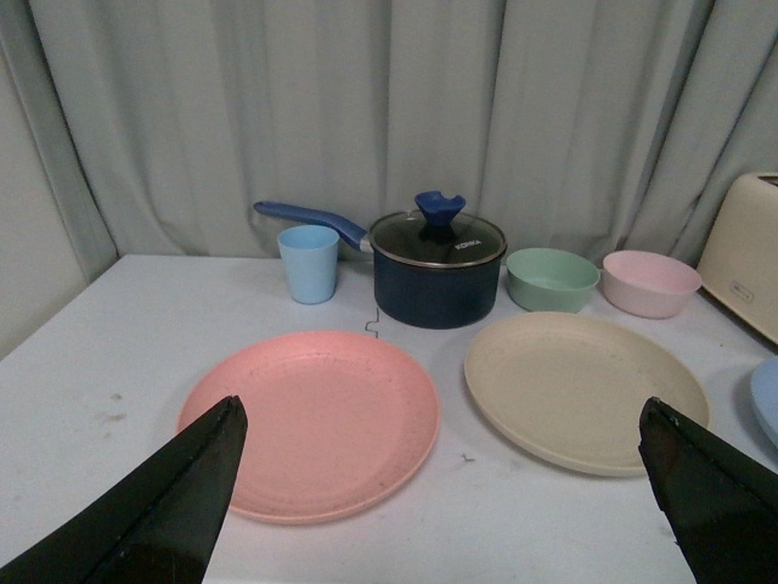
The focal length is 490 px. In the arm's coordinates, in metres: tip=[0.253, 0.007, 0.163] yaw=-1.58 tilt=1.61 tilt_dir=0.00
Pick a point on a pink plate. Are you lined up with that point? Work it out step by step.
Pink plate: pixel (313, 421)
Where the gripper would land if it went straight down: below the picture
Gap right in the picture ≈ -0.070 m
Gap up in the picture ≈ 0.262 m
Picture right, in the arm's axes = (cos(yaw), sin(yaw)) = (cos(-1.58), sin(-1.58)) = (-0.009, -1.000)
Picture up, in the arm's axes = (-sin(yaw), cos(yaw)) = (1.000, -0.009)
Move = gap right × picture right + gap up × picture up = -0.070 × (-0.009, -1.000) + 0.262 × (1.000, -0.009) = (0.263, 0.068) m
Goal = tip + move = (0.253, 0.007) + (0.263, 0.068) = (0.516, 0.075) m
Distance to move = √(0.263² + 0.068²) = 0.272 m
Lined up (within 0.02 m)? 0.272 ≥ 0.02, so no
